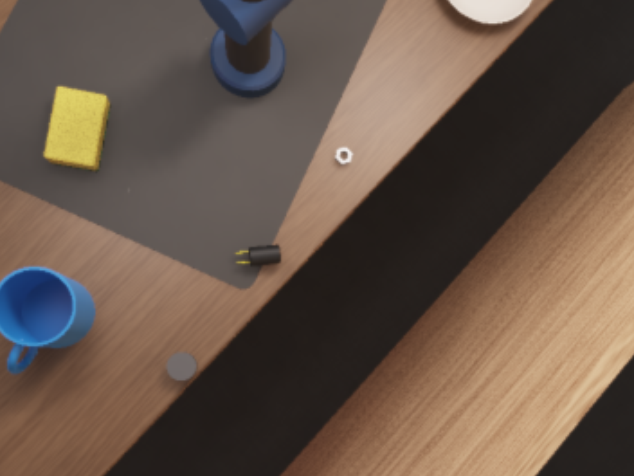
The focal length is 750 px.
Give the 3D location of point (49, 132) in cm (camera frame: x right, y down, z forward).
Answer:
(-31.4, -12.2, 94.4)

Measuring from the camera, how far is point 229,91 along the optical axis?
996 mm

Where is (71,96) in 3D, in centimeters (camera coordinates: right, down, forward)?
(-29.1, -16.6, 95.3)

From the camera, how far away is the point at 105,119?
0.968 meters

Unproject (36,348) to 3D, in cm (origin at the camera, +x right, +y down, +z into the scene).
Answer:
(-32.4, 13.1, 90.7)

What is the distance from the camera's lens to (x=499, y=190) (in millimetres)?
1806

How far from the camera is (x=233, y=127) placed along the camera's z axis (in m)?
0.997

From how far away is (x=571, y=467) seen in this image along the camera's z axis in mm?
1712

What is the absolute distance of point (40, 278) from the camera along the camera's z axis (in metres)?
0.916

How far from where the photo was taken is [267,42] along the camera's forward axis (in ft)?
2.973

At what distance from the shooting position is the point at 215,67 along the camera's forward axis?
97.3 cm

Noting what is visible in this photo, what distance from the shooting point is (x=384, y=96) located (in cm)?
102.4
